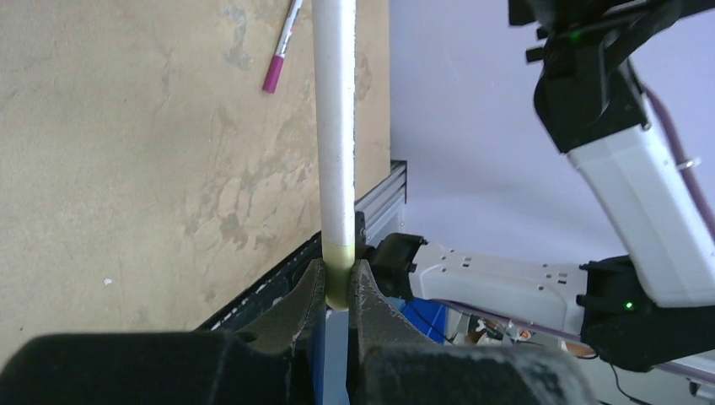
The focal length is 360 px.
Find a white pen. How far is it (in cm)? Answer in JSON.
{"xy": [335, 126], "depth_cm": 11.4}
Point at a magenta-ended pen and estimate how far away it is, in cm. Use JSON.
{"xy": [281, 51], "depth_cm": 39.2}
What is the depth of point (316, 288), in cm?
10.6
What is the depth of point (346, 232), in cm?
13.1
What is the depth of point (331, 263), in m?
0.134
